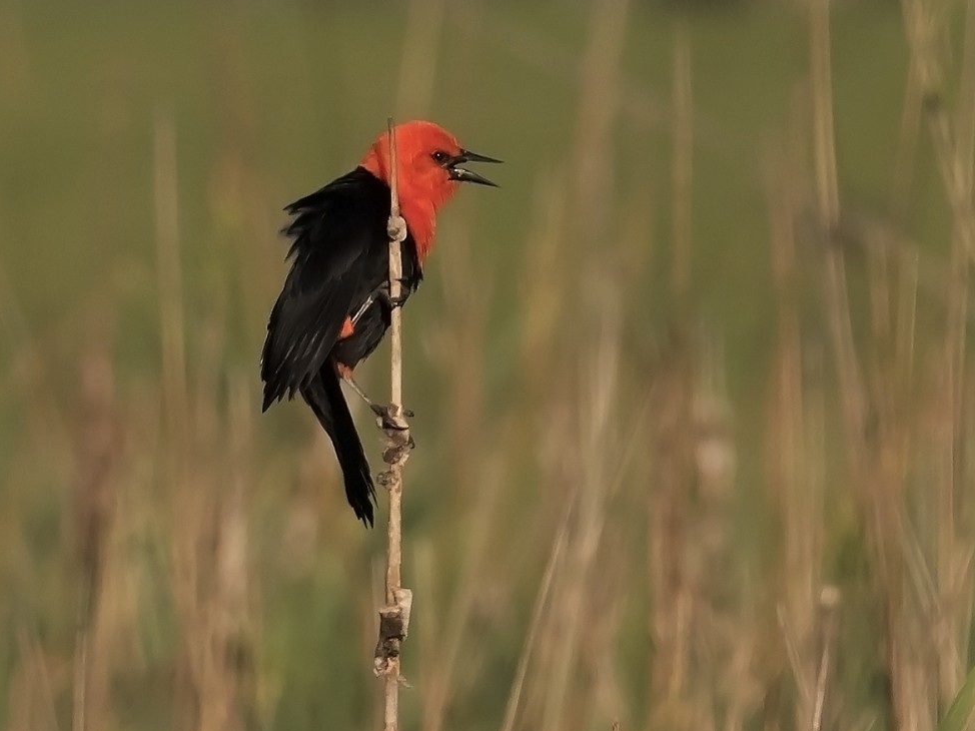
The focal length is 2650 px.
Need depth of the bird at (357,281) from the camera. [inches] The depth is 46.3 inches.
